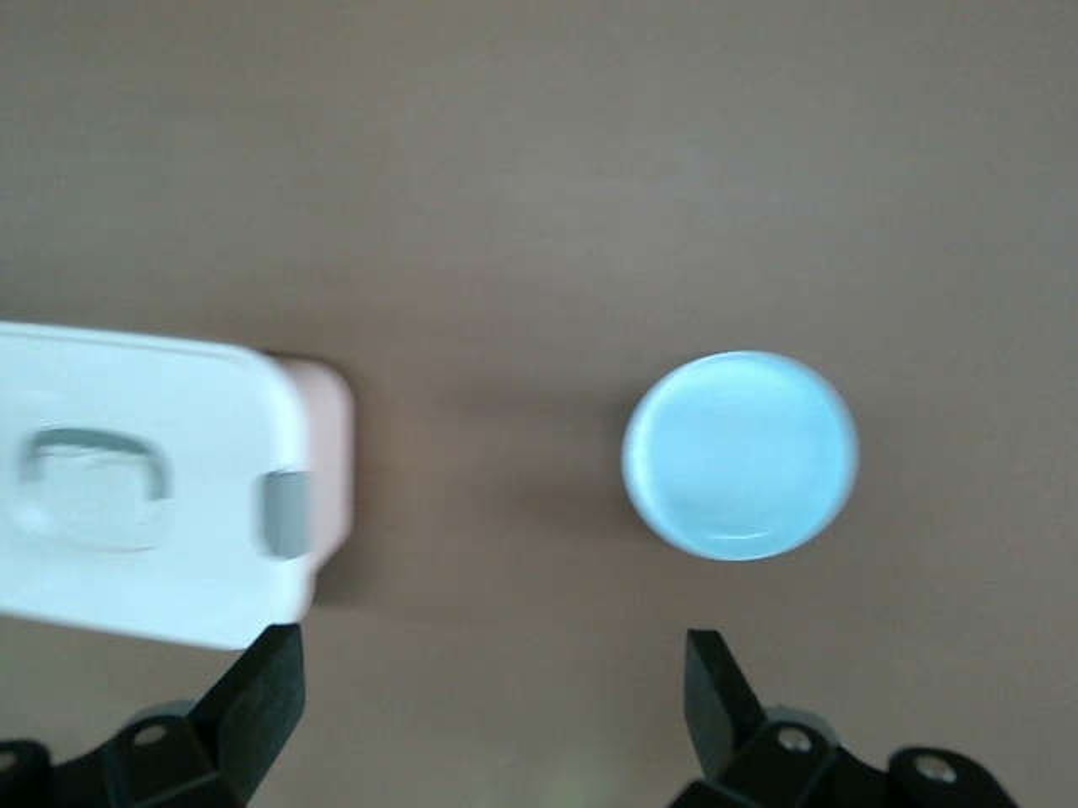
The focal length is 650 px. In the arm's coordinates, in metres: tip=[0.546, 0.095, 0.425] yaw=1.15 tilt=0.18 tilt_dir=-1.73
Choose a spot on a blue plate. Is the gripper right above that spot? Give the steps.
Blue plate: pixel (738, 453)
Where the gripper would land: (611, 395)
Offset right in the image: about 0.111 m
Offset up in the image: about -0.049 m
Image right, in the arm's axes = (cos(yaw), sin(yaw)) = (cos(1.15), sin(1.15)) = (0.408, 0.913)
Image up, in the arm's axes = (-sin(yaw), cos(yaw)) = (-0.913, 0.408)
Move = offset right * image right + offset up * image up = 0.111 * (0.408, 0.913) + (-0.049) * (-0.913, 0.408) = (0.090, 0.081) m
New position = tip + move = (0.546, 0.095) + (0.090, 0.081) = (0.636, 0.176) m
Distance to move = sqrt(0.090^2 + 0.081^2) = 0.121 m
Lined up (within 0.02 m)? 0.121 >= 0.02, so no
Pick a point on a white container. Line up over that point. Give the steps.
White container: pixel (177, 470)
Where the gripper would land: (611, 395)
Offset right in the image: about -0.313 m
Offset up in the image: about -0.037 m
Image right, in the arm's axes = (cos(yaw), sin(yaw)) = (cos(1.15), sin(1.15)) = (0.408, 0.913)
Image up, in the arm's axes = (-sin(yaw), cos(yaw)) = (-0.913, 0.408)
Move = offset right * image right + offset up * image up = -0.313 * (0.408, 0.913) + (-0.037) * (-0.913, 0.408) = (-0.094, -0.301) m
New position = tip + move = (0.546, 0.095) + (-0.094, -0.301) = (0.452, -0.206) m
Distance to move = sqrt((-0.094)^2 + (-0.301)^2) = 0.315 m
Lined up before the move (within 0.02 m)? 0.315 >= 0.02, so no
